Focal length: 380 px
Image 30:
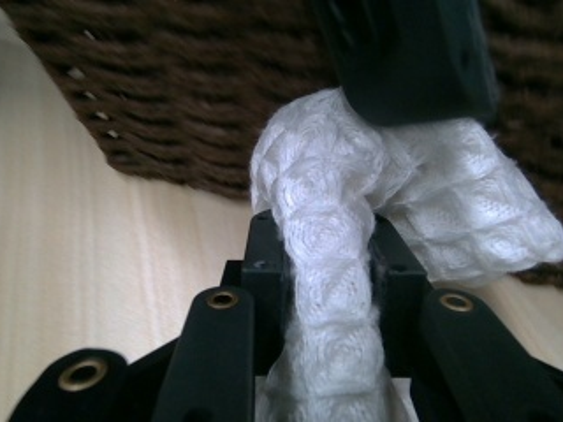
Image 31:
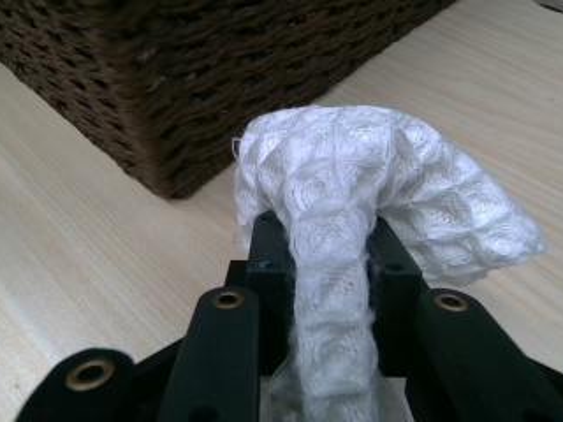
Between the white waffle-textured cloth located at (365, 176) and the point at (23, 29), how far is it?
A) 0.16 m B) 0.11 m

A)

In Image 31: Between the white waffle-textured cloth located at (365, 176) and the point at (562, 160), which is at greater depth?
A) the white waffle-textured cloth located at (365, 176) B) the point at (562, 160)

B)

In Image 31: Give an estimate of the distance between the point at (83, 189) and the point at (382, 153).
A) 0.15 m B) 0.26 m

A)

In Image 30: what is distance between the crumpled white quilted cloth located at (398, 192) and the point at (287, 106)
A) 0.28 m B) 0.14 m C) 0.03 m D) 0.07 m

C)

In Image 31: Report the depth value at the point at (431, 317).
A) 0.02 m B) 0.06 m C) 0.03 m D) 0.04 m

B)

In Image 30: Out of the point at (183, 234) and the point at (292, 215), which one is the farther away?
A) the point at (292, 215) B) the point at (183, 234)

B)

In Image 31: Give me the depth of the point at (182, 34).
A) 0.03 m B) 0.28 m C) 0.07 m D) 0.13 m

D)

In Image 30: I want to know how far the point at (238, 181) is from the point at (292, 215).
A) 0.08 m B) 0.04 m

A)

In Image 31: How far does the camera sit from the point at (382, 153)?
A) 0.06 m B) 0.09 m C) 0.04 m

B)

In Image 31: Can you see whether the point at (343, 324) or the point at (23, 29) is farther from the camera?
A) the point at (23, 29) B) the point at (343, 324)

A)

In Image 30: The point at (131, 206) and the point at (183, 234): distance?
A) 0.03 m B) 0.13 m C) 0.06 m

A)

